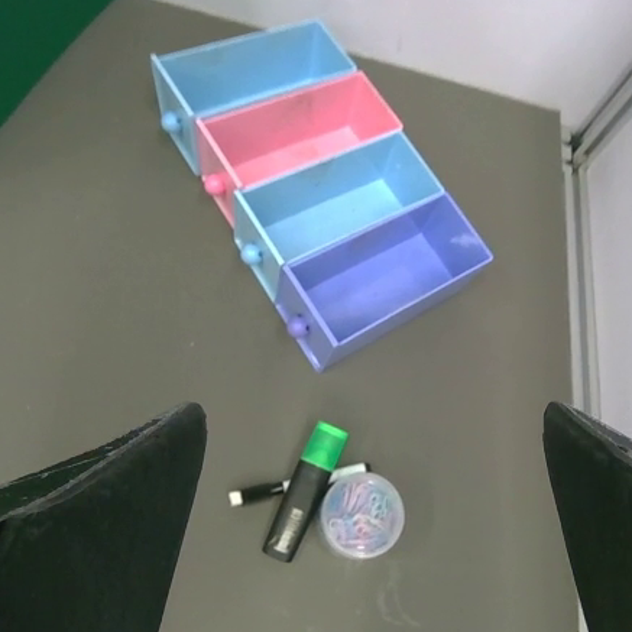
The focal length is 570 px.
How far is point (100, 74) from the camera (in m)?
0.545
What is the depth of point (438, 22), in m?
0.594
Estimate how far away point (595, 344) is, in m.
0.601
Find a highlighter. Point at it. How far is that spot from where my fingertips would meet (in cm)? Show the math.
Where the fingertips would meet: pixel (373, 413), depth ≈ 14.9 cm
Highlighter: pixel (298, 505), depth ≈ 42.0 cm
Ahead = object depth - fingertip depth = 42.0 - 14.9 = 27.1 cm
Right of the fingertips ≈ -6.2 cm
Down from the fingertips ≈ 10.6 cm
Straight-line distance = sqrt(ahead^2 + right^2 + down^2) = sqrt(27.1^2 + (-6.2)^2 + 10.6^2) = 29.8 cm
